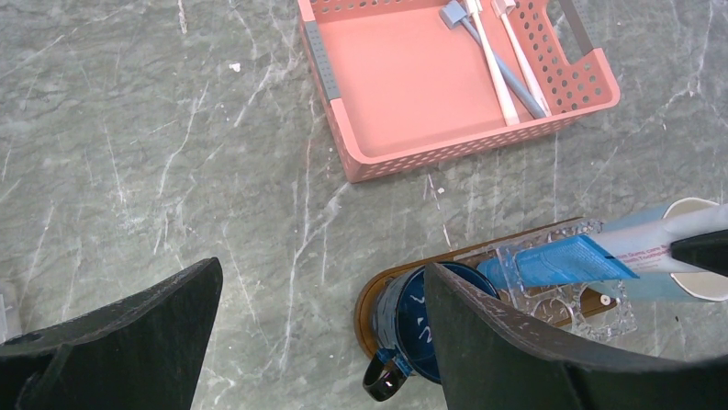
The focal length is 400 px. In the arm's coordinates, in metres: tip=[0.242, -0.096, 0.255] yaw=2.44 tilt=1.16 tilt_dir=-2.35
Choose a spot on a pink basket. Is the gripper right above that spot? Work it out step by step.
Pink basket: pixel (399, 68)
Going straight down, the gripper lands at: (284, 307)
Offset right in the picture ~ 0.118 m
Offset up in the picture ~ 0.271 m
Picture right, in the arm's axes = (cos(yaw), sin(yaw)) = (cos(2.44), sin(2.44)) = (-0.764, 0.645)
Picture up, in the arm's axes = (-sin(yaw), cos(yaw)) = (-0.645, -0.764)
Move = offset right * picture right + offset up * picture up = 0.118 * (-0.764, 0.645) + 0.271 * (-0.645, -0.764) = (-0.265, -0.131) m
Target = tip + move = (0.242, -0.096) + (-0.265, -0.131) = (-0.023, -0.227) m
Distance to move = sqrt((-0.265)**2 + (-0.131)**2) = 0.296 m
Lined up (within 0.02 m)? 0.296 >= 0.02, so no
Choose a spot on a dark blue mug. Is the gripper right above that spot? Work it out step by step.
Dark blue mug: pixel (405, 356)
Going straight down, the gripper lands at: (284, 307)
Offset right in the picture ~ 0.079 m
Offset up in the picture ~ -0.038 m
Picture right, in the arm's axes = (cos(yaw), sin(yaw)) = (cos(2.44), sin(2.44)) = (-0.764, 0.645)
Picture up, in the arm's axes = (-sin(yaw), cos(yaw)) = (-0.645, -0.764)
Move = offset right * picture right + offset up * picture up = 0.079 * (-0.764, 0.645) + (-0.038) * (-0.645, -0.764) = (-0.036, 0.080) m
Target = tip + move = (0.242, -0.096) + (-0.036, 0.080) = (0.206, -0.016) m
Distance to move = sqrt((-0.036)**2 + 0.080**2) = 0.088 m
Lined up (within 0.02 m)? 0.088 >= 0.02, so no
